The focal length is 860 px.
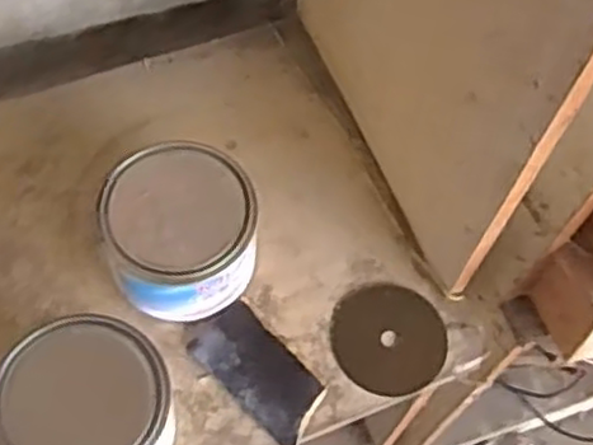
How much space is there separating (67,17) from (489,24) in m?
0.475

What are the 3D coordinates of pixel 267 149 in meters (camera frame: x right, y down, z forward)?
(-0.029, -0.073, 0.859)

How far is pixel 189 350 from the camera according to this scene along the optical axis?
0.761 m

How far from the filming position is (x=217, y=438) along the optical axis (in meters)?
0.733

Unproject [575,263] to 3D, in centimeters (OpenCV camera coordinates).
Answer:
(22.5, 3.3, 69.3)

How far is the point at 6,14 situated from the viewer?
833 millimetres

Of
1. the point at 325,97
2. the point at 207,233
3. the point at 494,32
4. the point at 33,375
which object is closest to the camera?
the point at 494,32

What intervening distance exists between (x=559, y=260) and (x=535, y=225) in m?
0.034

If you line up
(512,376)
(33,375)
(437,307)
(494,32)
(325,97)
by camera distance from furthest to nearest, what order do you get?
(512,376), (325,97), (437,307), (33,375), (494,32)

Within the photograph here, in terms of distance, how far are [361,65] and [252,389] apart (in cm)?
32.1

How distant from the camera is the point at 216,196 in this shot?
73.1cm

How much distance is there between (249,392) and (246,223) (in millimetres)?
148

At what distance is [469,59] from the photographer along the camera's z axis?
60.7 cm

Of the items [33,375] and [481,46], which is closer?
[481,46]

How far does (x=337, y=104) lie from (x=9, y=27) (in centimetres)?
33.2

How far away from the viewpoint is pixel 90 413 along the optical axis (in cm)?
63.9

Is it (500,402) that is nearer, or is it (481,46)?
(481,46)

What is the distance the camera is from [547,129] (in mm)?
548

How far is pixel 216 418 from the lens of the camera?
74.1 cm

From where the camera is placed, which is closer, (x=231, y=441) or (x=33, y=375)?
(x=33, y=375)

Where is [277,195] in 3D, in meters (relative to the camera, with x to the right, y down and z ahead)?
(-0.019, -0.027, 0.840)

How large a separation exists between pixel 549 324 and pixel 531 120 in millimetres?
269

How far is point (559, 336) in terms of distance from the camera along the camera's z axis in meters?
0.754
